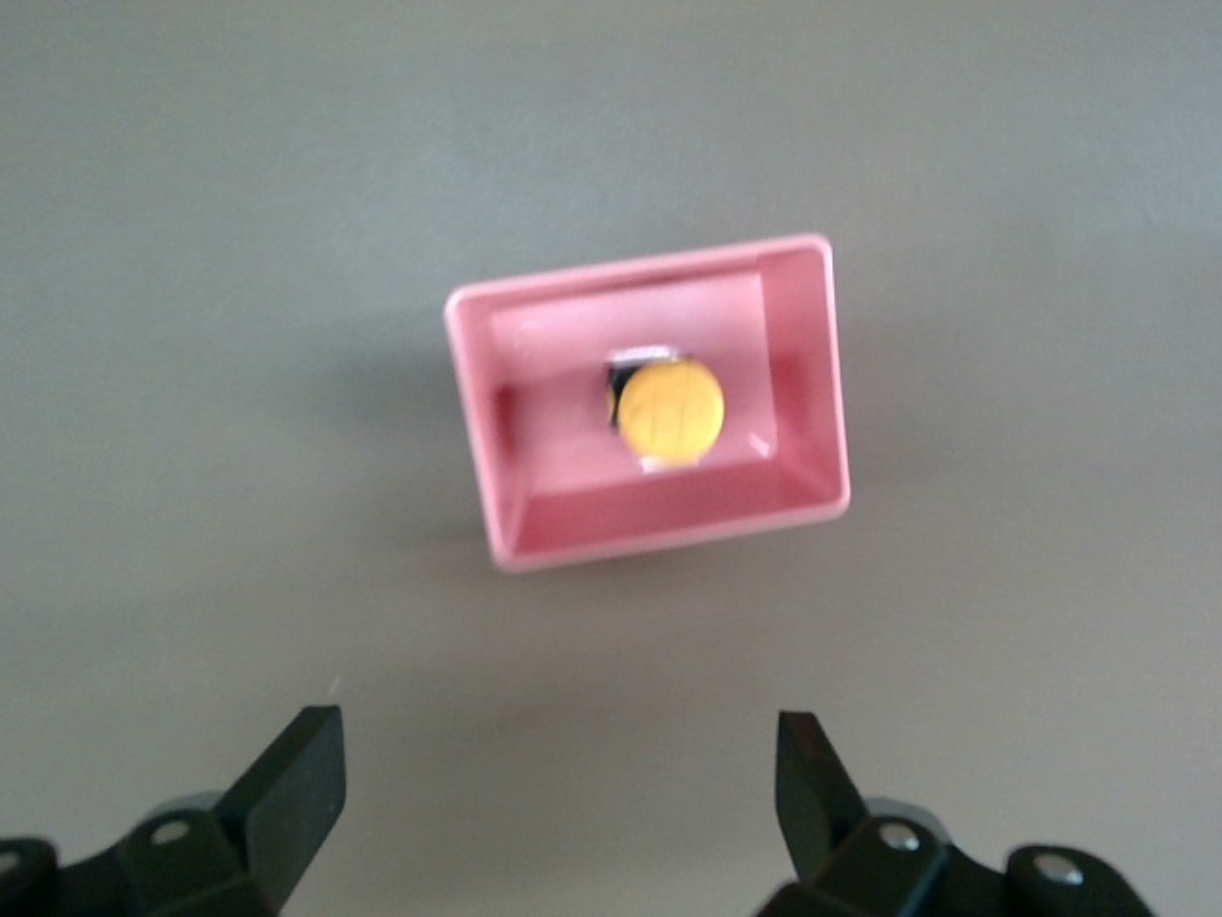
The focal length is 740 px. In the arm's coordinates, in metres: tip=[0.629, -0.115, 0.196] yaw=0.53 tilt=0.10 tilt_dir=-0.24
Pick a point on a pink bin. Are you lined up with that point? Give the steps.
Pink bin: at (566, 491)
Where the gripper would land: (559, 534)
Gap right in the image: about 0.004 m
Gap up in the image: about 0.008 m
Image right, in the arm's axes = (cos(yaw), sin(yaw)) = (cos(0.53), sin(0.53)) = (0.863, 0.506)
Image up, in the arm's axes = (-sin(yaw), cos(yaw)) = (-0.506, 0.863)
Move = gap right * image right + gap up * image up = 0.004 * (0.863, 0.506) + 0.008 * (-0.506, 0.863) = (-0.001, 0.009) m
Target = tip + move = (0.629, -0.115) + (-0.001, 0.009) = (0.628, -0.106) m
Length of the move = sqrt((-0.001)^2 + 0.009^2) = 0.009 m
Lined up (within 0.02 m)? 0.009 < 0.02, so yes
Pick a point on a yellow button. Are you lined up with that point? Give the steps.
Yellow button: at (673, 405)
Where the gripper would land: (559, 534)
Gap right in the image: about 0.042 m
Gap up in the image: about 0.059 m
Image right, in the arm's axes = (cos(yaw), sin(yaw)) = (cos(0.53), sin(0.53)) = (0.863, 0.506)
Image up, in the arm's axes = (-sin(yaw), cos(yaw)) = (-0.506, 0.863)
Move = gap right * image right + gap up * image up = 0.042 * (0.863, 0.506) + 0.059 * (-0.506, 0.863) = (0.006, 0.072) m
Target = tip + move = (0.629, -0.115) + (0.006, 0.072) = (0.635, -0.043) m
Length of the move = sqrt(0.006^2 + 0.072^2) = 0.072 m
Lined up (within 0.02 m)? 0.072 >= 0.02, so no
